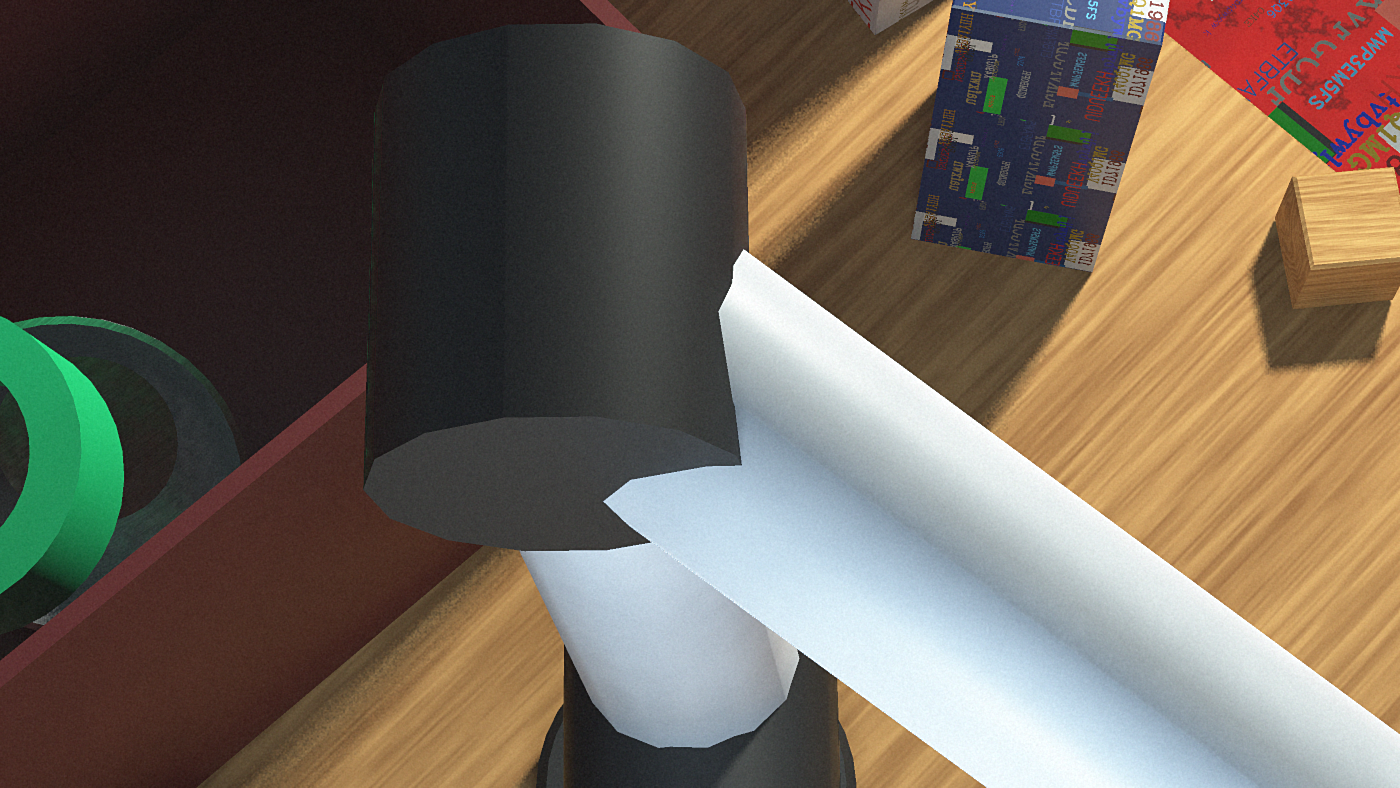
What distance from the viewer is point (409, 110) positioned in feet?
2.430

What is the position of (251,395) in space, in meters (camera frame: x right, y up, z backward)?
(-0.179, -0.001, -1.258)

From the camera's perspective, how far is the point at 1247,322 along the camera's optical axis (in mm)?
1278

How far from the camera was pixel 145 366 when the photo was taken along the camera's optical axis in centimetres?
120.4

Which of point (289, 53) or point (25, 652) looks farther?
point (289, 53)

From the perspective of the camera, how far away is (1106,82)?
44.83 inches

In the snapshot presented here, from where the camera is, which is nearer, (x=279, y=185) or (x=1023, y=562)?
(x=1023, y=562)

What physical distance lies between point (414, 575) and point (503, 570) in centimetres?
4.5

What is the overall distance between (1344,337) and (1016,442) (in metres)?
0.142

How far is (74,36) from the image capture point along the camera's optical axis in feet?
4.115

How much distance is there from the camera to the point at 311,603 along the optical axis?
1141 mm

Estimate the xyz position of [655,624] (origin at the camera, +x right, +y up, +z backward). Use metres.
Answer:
(-0.012, -0.064, -0.879)

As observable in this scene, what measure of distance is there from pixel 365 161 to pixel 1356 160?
0.991 metres

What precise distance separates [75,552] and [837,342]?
0.457 meters

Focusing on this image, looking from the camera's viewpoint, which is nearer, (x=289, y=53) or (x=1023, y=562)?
(x=1023, y=562)

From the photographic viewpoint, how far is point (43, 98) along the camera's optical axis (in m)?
1.272

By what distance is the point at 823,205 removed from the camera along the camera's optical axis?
1296mm
